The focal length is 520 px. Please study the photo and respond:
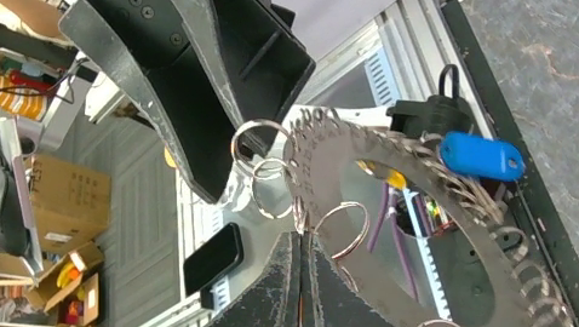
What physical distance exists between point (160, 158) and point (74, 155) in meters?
1.247

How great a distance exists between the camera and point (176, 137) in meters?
0.212

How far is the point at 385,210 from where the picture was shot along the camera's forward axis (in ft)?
2.166

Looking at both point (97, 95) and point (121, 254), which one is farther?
point (121, 254)

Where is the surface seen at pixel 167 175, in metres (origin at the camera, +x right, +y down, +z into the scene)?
(-0.615, 0.060, 2.673)

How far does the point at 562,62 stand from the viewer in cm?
56.5

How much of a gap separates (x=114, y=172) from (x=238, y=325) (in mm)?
3241

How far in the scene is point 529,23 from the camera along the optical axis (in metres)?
0.609

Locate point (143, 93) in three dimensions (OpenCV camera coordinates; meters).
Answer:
(-0.063, -0.030, 0.228)

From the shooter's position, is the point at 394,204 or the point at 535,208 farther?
the point at 394,204

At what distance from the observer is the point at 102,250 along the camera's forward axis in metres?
2.940

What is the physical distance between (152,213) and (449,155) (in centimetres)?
236.8

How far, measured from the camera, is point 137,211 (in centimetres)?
277.6

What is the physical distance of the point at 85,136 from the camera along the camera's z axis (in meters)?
3.698

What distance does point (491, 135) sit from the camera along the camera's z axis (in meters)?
0.596

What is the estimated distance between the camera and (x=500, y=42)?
24.74 inches

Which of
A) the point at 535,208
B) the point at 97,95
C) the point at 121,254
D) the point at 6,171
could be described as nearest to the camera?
the point at 535,208

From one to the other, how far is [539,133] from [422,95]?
17.3 cm

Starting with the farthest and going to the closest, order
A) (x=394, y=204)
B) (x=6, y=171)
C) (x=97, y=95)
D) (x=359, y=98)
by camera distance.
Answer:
1. (x=97, y=95)
2. (x=359, y=98)
3. (x=394, y=204)
4. (x=6, y=171)

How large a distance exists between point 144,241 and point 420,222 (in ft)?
7.279

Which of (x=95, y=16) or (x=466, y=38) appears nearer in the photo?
(x=95, y=16)

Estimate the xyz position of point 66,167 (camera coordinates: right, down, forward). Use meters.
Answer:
(-1.253, 0.026, 2.972)

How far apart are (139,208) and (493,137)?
2.413 meters
